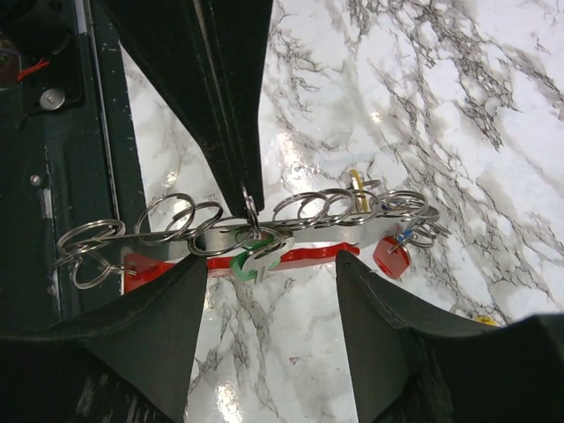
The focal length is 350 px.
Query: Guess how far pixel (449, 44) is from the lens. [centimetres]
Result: Approximately 40.9 centimeters
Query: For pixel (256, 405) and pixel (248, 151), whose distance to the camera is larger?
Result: Pixel (256, 405)
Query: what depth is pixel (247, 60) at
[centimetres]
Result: Approximately 8.4 centimeters
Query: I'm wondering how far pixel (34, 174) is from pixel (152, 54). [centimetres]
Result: Approximately 38.9 centimeters
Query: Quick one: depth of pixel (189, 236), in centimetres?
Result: Approximately 12.4 centimeters
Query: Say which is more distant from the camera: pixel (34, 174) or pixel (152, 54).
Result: Pixel (34, 174)
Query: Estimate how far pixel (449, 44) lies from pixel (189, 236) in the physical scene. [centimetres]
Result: Approximately 42.4 centimeters
